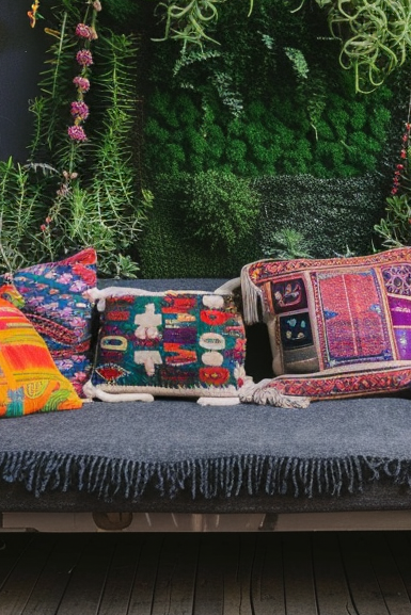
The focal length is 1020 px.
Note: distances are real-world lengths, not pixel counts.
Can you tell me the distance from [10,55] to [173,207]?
693 millimetres

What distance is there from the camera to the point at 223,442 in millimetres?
2468

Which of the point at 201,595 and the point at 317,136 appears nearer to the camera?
the point at 201,595

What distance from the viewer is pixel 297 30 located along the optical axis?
307 cm

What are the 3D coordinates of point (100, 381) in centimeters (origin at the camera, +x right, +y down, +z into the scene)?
(-29, 20, 288)

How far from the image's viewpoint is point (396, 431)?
253cm

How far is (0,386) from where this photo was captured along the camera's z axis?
8.63 ft

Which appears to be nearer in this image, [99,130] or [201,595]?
[201,595]

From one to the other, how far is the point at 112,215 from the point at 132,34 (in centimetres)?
56

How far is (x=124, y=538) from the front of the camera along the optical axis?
9.86 ft

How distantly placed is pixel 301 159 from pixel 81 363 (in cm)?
92

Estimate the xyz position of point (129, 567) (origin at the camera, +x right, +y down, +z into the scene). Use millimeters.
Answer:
(-198, 682, 2775)

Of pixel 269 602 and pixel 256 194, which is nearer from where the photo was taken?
pixel 269 602

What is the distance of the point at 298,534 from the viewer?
3.03m

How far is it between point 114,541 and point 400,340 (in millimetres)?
995

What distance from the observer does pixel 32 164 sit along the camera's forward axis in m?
3.12

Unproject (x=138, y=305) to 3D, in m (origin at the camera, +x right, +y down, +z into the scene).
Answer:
(-0.19, -0.01, 2.92)

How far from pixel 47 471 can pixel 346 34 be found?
5.19ft

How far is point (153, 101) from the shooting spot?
3.11 m

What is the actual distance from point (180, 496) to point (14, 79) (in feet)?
4.78

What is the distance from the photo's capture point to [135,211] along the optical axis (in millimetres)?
3155
